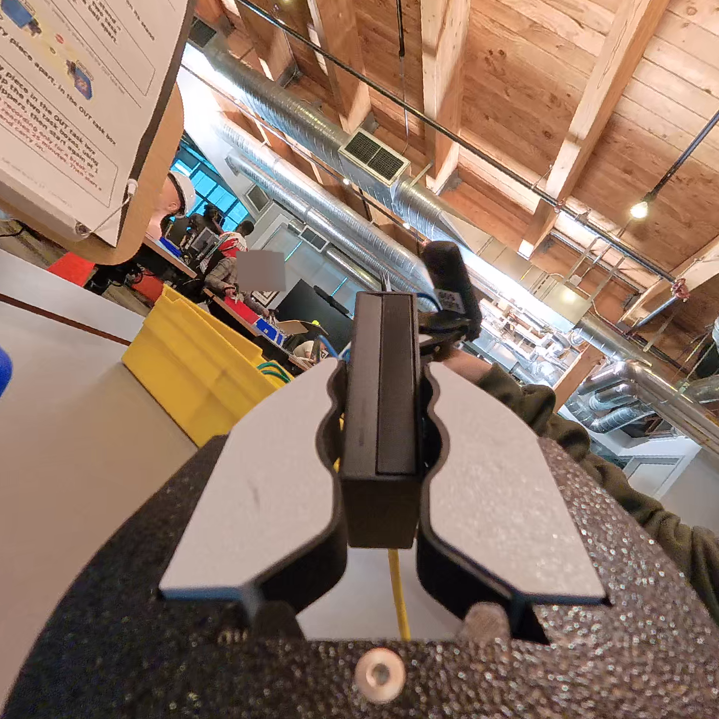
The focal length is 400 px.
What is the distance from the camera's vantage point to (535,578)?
0.06m

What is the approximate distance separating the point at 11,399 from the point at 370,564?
0.37m

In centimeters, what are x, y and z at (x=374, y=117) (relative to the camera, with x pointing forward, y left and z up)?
(502.0, -19.6, 277.8)

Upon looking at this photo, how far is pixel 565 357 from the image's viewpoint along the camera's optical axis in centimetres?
478.4

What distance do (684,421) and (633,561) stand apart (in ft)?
14.17

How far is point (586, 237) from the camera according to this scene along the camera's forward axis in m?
3.97

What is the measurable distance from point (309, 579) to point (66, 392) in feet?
1.16

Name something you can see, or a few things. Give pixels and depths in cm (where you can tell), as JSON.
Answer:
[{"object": "yellow cord", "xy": [398, 600]}, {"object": "table", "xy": [31, 465], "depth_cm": 23.5}, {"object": "black switch", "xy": [383, 407], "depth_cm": 12.0}]

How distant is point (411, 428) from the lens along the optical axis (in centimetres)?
11.5

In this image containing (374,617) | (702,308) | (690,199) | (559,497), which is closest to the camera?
(559,497)

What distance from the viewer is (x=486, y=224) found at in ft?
15.24

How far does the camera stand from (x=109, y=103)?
0.42 metres

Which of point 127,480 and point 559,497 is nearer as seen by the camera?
point 559,497

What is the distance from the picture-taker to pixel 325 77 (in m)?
4.98

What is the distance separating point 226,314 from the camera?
12.177ft

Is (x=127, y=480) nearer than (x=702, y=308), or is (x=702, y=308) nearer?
(x=127, y=480)

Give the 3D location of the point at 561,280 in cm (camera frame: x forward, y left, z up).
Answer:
(398.5, -200.4, 76.1)

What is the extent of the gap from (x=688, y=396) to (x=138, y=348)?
14.160 feet
